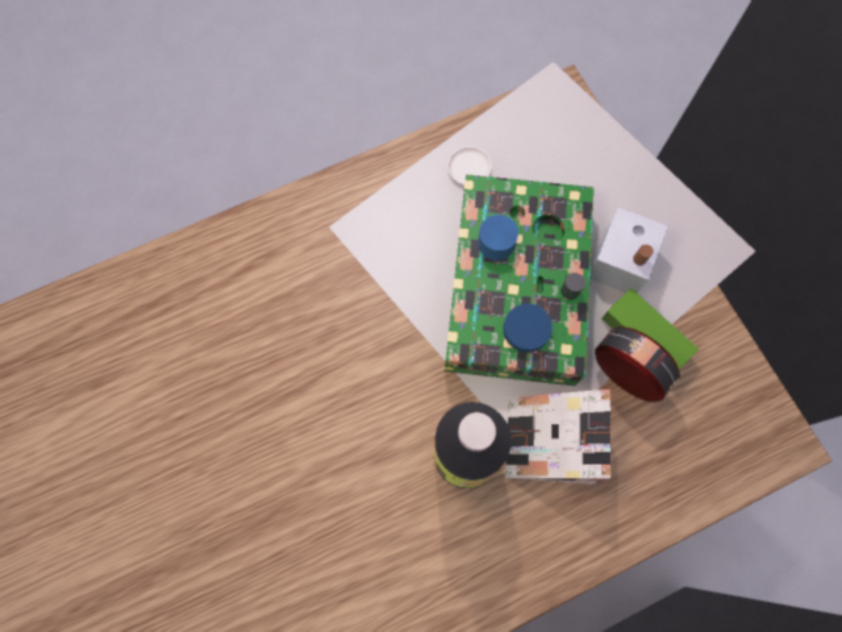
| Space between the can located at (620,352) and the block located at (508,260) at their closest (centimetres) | 1 cm |
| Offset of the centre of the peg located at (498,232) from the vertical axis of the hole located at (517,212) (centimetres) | 4 cm |
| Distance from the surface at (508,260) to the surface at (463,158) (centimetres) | 17 cm |
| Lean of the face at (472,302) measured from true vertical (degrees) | 90 deg |
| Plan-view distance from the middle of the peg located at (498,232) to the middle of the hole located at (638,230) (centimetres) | 16 cm |
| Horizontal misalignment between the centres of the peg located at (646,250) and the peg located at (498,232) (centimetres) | 15 cm |
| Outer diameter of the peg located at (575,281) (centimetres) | 2 cm |
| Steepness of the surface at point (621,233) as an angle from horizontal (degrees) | 0 deg |
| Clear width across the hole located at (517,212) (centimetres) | 2 cm |
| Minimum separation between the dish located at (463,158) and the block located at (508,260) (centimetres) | 1 cm |
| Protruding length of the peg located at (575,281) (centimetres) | 3 cm |
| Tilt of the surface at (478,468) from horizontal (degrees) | 58 deg |
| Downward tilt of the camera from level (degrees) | 72 deg |
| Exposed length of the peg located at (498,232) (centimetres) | 3 cm |
